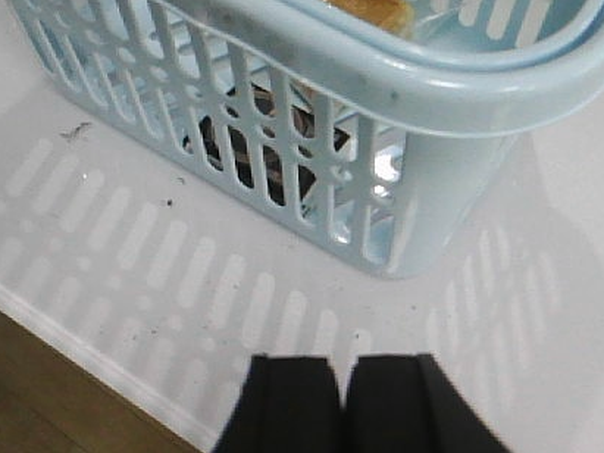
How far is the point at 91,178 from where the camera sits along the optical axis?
0.41 metres

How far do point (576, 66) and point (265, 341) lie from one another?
0.21m

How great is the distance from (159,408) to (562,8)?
0.29 metres

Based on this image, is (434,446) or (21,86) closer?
(434,446)

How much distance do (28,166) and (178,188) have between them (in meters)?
0.08

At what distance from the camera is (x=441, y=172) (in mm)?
267

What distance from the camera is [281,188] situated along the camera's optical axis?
0.36m

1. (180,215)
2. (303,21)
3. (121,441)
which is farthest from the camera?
(121,441)

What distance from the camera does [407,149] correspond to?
25.9cm

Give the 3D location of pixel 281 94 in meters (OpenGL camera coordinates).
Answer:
(-0.008, 0.050, -0.277)

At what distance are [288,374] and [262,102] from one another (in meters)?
0.21

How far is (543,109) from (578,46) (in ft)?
0.07

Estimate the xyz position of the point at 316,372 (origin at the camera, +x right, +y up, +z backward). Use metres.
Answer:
(0.002, -0.021, -0.107)

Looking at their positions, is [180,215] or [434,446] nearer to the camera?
[434,446]

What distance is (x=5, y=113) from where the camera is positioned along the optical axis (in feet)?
1.41

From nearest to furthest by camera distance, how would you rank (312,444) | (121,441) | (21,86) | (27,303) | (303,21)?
(312,444)
(303,21)
(27,303)
(21,86)
(121,441)

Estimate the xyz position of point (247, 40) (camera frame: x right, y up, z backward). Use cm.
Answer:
(-1.7, 5.7, -22.4)

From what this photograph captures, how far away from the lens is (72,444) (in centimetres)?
114.4

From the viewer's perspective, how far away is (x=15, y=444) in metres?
1.14

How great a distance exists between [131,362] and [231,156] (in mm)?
110

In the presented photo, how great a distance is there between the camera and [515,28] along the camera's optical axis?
419 mm

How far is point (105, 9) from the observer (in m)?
0.31

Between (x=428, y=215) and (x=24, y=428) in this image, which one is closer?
(x=428, y=215)
